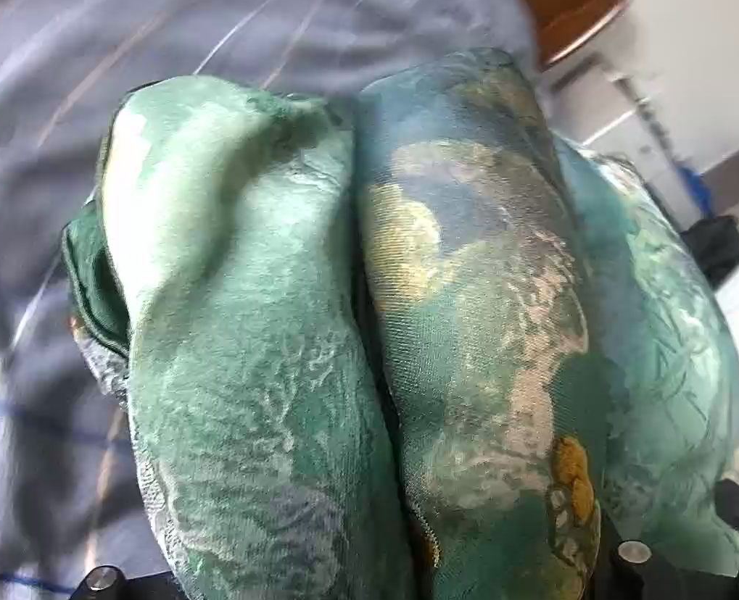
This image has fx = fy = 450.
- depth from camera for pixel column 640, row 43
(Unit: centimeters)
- 157 cm
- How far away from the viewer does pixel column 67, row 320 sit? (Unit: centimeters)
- 13 cm
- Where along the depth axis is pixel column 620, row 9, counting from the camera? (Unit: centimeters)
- 134 cm
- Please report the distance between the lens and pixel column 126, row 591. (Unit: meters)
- 0.07 m
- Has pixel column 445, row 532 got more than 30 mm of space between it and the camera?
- yes
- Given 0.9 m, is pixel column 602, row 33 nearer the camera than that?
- no
